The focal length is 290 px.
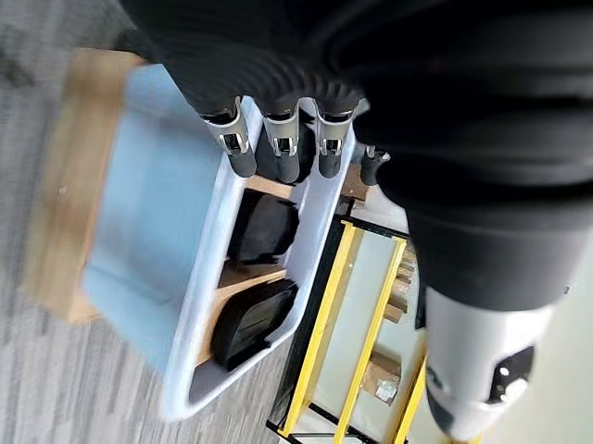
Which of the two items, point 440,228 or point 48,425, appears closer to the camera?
point 440,228

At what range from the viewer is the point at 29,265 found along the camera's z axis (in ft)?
1.637

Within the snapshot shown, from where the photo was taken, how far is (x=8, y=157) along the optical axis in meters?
0.428

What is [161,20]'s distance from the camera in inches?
2.54

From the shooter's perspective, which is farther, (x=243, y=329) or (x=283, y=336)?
(x=283, y=336)

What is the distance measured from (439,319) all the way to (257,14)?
76mm

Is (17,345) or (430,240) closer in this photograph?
(430,240)

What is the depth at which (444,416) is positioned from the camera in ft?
0.245

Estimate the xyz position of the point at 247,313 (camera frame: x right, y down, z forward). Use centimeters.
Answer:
(-8.6, 11.6, 45.0)

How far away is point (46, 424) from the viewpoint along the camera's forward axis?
0.633 metres

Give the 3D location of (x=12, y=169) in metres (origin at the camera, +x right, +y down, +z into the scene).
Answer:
(-0.440, -0.105, 0.437)

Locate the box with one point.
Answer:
[176,267]

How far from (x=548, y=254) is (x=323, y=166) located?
14.5cm

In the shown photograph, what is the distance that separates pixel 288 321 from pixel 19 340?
0.499 meters

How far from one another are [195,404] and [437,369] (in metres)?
0.373

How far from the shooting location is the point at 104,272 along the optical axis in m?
0.408

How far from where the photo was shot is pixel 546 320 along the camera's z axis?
2.37 inches

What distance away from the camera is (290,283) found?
59.3cm
